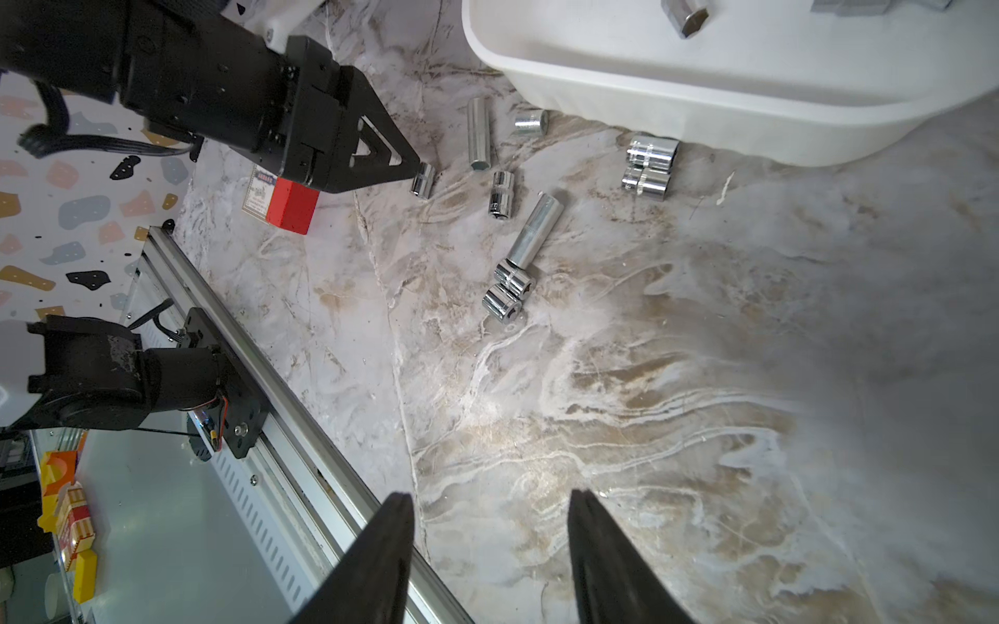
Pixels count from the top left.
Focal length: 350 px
- how much distance between gripper fingers and the long socket at (549, 209)
Give it in centimeters. Return JSON.
- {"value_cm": 18.1}
